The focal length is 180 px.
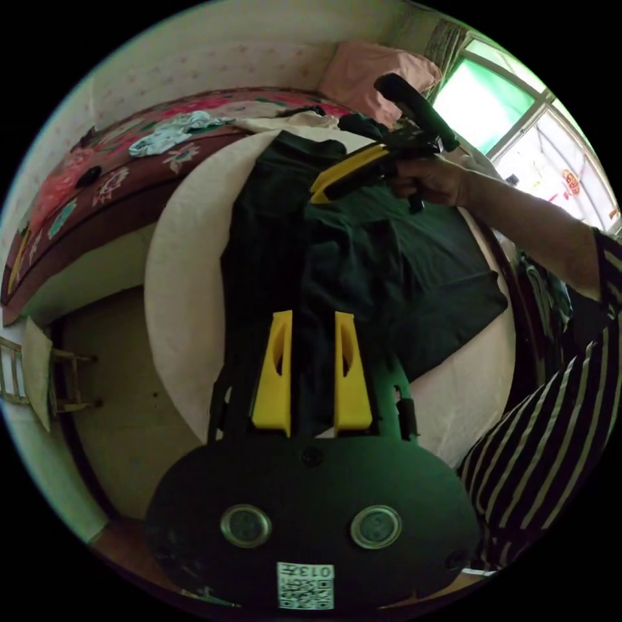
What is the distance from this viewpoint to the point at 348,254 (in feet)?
0.82

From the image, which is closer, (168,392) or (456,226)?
(168,392)

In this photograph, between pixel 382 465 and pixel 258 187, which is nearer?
pixel 382 465

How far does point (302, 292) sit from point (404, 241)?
0.24m

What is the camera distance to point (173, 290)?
0.601ft

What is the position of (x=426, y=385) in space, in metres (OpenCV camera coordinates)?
(0.176, 0.109, 0.239)

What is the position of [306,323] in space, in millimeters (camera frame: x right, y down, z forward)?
(-7, 10, 207)

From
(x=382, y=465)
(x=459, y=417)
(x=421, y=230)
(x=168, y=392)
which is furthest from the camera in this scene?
(x=421, y=230)

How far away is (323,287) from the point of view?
0.23 meters

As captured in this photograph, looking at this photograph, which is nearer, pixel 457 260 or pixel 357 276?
pixel 357 276

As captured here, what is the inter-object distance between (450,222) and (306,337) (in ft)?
1.85

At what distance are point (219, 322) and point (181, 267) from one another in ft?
0.31

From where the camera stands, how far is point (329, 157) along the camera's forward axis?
321 mm

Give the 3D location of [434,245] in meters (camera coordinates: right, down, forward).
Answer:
(0.275, -0.157, 0.340)

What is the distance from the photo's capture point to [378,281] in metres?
0.25

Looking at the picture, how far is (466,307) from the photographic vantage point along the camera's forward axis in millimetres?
310

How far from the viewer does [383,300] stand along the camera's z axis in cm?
24.2

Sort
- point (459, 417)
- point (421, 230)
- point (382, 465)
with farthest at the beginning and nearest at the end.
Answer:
point (421, 230), point (459, 417), point (382, 465)

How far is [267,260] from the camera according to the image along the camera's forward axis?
8.39 inches

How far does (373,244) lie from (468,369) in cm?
30.9

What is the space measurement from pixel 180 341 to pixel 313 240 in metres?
0.21

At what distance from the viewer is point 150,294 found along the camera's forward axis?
0.17 m

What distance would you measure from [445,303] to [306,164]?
39.8cm
